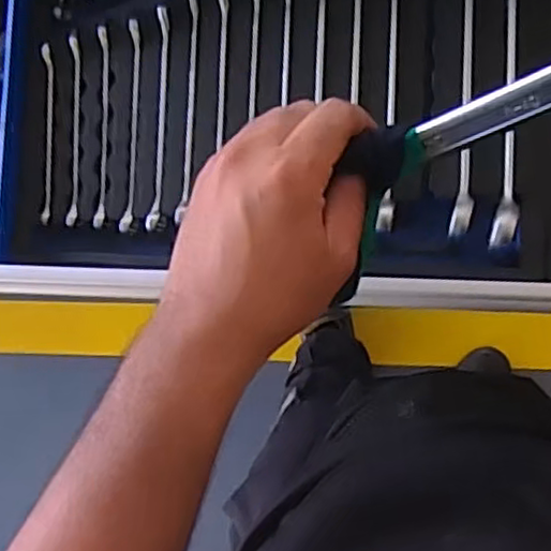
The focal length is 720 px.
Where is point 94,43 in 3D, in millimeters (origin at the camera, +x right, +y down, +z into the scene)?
(-148, -192, 601)

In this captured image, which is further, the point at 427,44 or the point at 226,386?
the point at 427,44

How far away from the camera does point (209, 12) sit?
582 mm

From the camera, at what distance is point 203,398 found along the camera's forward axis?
0.315m

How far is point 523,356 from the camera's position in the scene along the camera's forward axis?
1.264 meters

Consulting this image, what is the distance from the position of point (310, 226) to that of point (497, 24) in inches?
12.99

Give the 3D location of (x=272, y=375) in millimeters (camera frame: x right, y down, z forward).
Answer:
(-4, 166, 1206)

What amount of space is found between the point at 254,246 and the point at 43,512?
14.6cm

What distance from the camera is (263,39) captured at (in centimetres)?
57.9

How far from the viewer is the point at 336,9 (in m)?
0.567

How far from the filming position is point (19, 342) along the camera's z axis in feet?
5.142

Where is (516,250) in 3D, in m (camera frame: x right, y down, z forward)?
(0.182, -0.019, 0.534)

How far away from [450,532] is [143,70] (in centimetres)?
44.4

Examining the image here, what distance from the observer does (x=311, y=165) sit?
1.002ft

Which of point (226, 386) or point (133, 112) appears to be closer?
point (226, 386)

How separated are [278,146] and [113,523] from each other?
17.2cm

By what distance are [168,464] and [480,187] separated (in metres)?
0.337

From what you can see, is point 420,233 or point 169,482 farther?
point 420,233

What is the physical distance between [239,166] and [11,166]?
0.354 m

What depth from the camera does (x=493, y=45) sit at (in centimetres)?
54.3

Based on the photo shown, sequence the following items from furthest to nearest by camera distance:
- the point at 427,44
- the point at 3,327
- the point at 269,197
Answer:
the point at 3,327 > the point at 427,44 > the point at 269,197

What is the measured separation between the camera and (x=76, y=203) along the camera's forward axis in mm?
606

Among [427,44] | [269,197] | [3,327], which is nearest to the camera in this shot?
[269,197]
